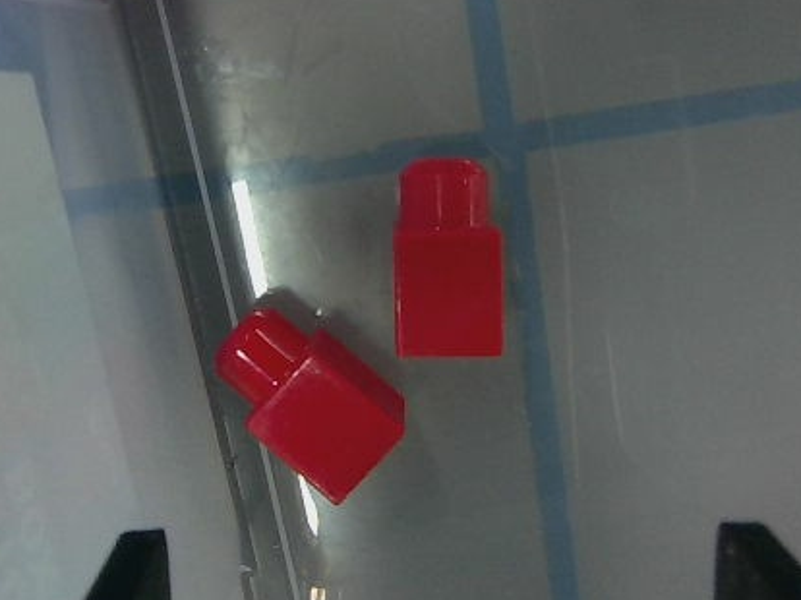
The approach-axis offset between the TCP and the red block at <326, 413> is 0.100 metres.
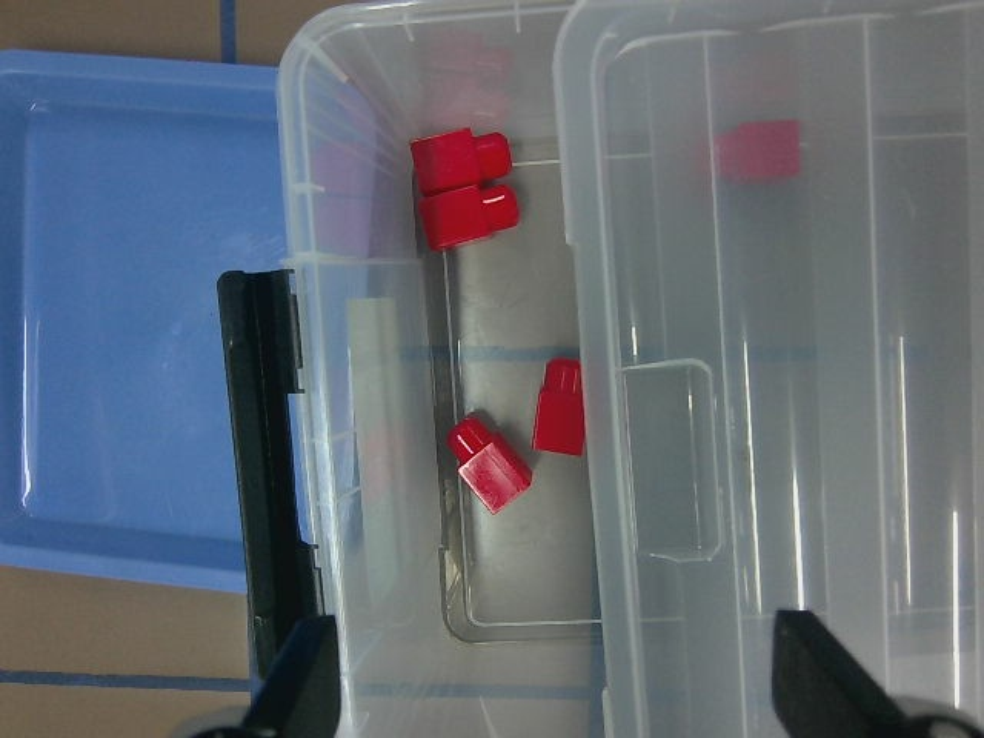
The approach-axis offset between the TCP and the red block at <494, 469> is 0.275 metres.
